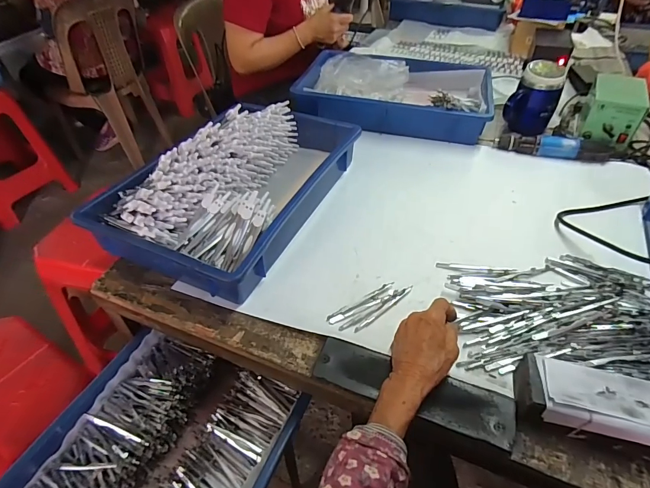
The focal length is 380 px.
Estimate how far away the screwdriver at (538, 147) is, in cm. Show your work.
Opposite edges: (480, 139), (615, 153)
Actual size parallel to the image plane ≈ 27.4 cm
Size in the image = √((615 − 480)² + (153 − 139)²) = 136 px
Depth = focal length × actual size ÷ size in the image = 380 × 27.4 ÷ 136 = 76.6 cm
